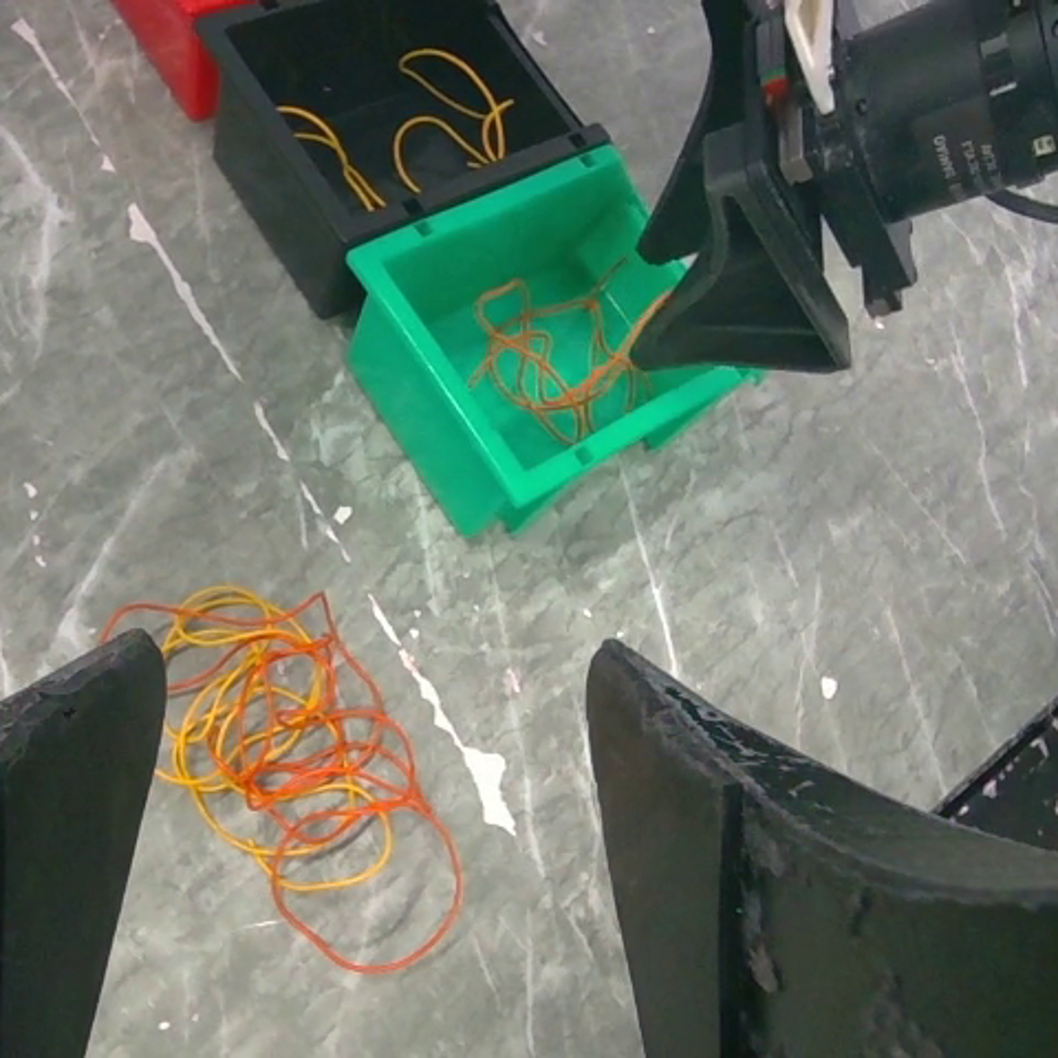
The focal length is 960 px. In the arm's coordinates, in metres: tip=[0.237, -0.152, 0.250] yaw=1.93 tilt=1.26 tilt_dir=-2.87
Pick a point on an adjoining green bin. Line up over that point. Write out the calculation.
Adjoining green bin: pixel (547, 232)
Where the gripper would land: (235, 791)
Offset right in the picture ≈ 0.120 m
Offset up in the picture ≈ 0.252 m
Picture right, in the arm's axes = (cos(yaw), sin(yaw)) = (cos(1.93), sin(1.93)) = (-0.352, 0.936)
Picture up, in the arm's axes = (-sin(yaw), cos(yaw)) = (-0.936, -0.352)
Move = offset right × picture right + offset up × picture up = 0.120 × (-0.352, 0.936) + 0.252 × (-0.936, -0.352) = (-0.278, 0.024) m
Target = tip + move = (0.237, -0.152) + (-0.278, 0.024) = (-0.041, -0.128) m
Distance to move = √((-0.278)² + 0.024²) = 0.279 m
Lined up before moving (within 0.02 m)? 0.279 ≥ 0.02, so no
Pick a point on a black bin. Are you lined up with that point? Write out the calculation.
Black bin: pixel (307, 54)
Where the gripper would land: (235, 791)
Offset right in the picture ≈ 0.003 m
Offset up in the picture ≈ 0.317 m
Picture right, in the arm's axes = (cos(yaw), sin(yaw)) = (cos(1.93), sin(1.93)) = (-0.352, 0.936)
Picture up, in the arm's axes = (-sin(yaw), cos(yaw)) = (-0.936, -0.352)
Move = offset right × picture right + offset up × picture up = 0.003 × (-0.352, 0.936) + 0.317 × (-0.936, -0.352) = (-0.298, -0.109) m
Target = tip + move = (0.237, -0.152) + (-0.298, -0.109) = (-0.061, -0.261) m
Distance to move = √((-0.298)² + (-0.109)²) = 0.317 m
Lined up (within 0.02 m)? 0.317 ≥ 0.02, so no
